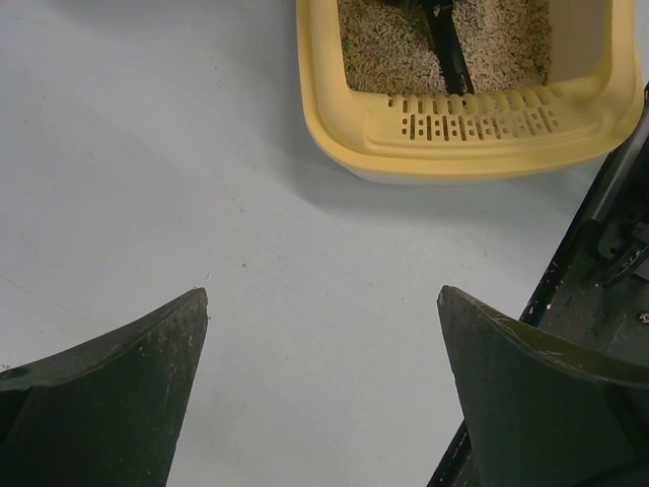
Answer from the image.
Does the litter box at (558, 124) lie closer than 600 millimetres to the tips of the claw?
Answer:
yes
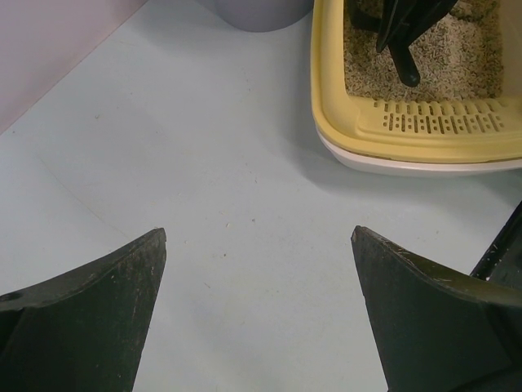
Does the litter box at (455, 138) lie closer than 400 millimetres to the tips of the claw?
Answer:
yes
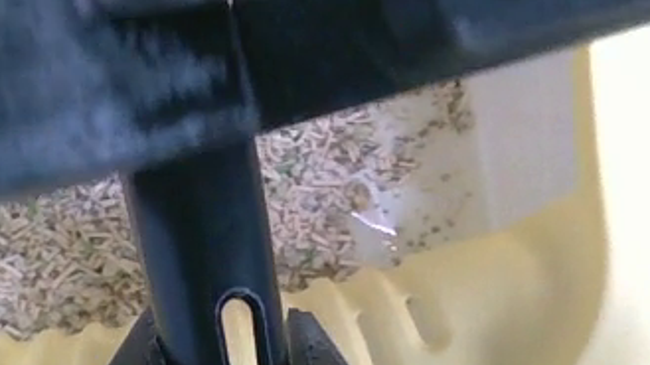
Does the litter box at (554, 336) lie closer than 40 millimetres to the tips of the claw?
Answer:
no
